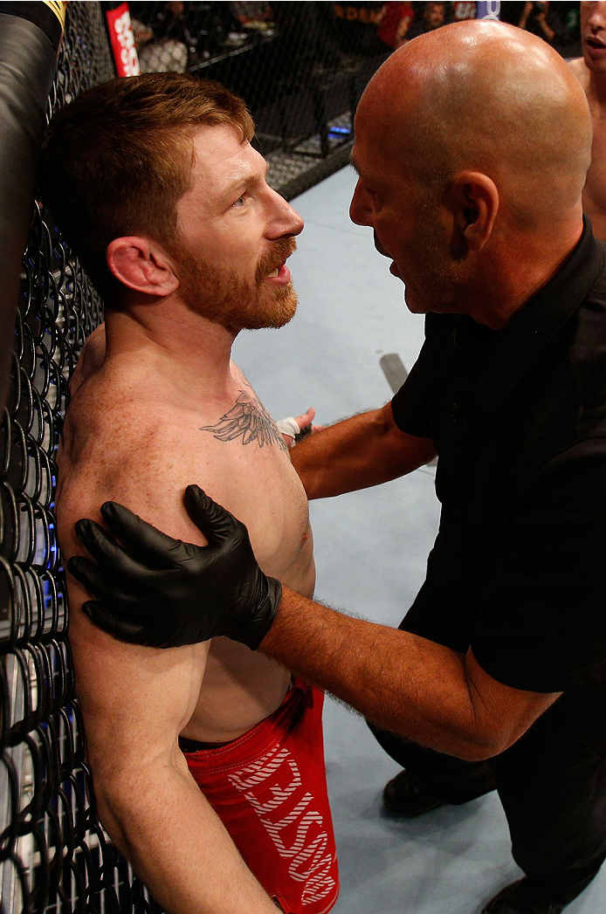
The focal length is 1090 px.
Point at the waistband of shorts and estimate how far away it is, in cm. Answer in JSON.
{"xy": [262, 727], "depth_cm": 133.5}
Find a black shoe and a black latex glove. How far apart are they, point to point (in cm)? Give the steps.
Black shoe: pixel (421, 797), depth ≈ 170.6 cm
Black latex glove: pixel (175, 579), depth ≈ 108.5 cm
Difference across the image ≈ 51.6 cm
Depth difference = 170.6 - 108.5 = 62.1 cm
Distance = sqrt(difference across the image^2 + depth difference^2) = sqrt(51.6^2 + 62.1^2) = 80.7 cm
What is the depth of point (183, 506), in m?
1.10
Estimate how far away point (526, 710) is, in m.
1.22
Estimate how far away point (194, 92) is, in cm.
119.8
